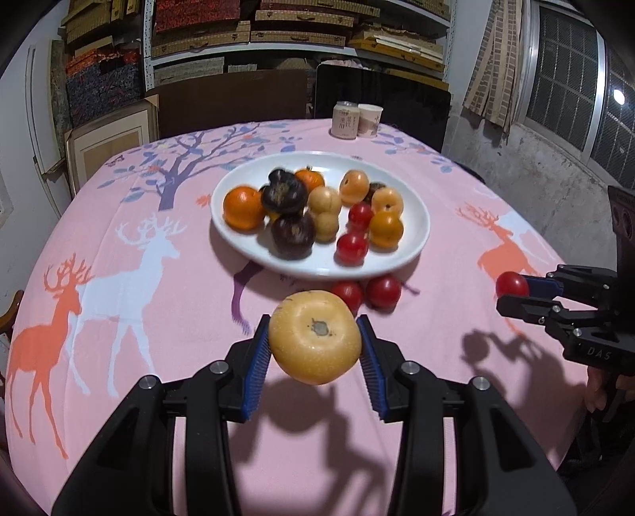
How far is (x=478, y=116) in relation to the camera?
45.72 inches

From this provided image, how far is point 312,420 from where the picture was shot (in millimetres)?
141

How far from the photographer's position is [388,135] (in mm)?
598

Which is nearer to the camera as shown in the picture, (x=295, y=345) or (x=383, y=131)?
(x=295, y=345)

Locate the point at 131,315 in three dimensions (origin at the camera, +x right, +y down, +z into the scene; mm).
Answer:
(-167, 49, 174)

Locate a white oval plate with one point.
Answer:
[413, 242]

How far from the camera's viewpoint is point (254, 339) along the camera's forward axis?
3.90 inches

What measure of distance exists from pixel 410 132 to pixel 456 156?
445 millimetres

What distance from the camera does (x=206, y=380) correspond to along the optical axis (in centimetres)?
6.9

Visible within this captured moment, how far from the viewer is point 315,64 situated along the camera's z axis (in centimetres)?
110.6

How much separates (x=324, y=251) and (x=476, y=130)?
173.1cm

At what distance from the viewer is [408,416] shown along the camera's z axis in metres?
0.057

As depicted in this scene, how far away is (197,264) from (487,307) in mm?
316

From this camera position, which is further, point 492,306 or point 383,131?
point 383,131

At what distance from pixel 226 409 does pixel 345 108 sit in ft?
1.962

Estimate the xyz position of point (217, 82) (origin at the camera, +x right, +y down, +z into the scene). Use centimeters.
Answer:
(-50.6, -93.9, 95.0)

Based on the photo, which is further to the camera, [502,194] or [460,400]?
[502,194]

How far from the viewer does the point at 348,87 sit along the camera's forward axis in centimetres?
109.1

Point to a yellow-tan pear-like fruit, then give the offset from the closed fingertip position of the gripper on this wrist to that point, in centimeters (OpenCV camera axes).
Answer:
(316, 337), offset (0.1, -0.3, -3.3)
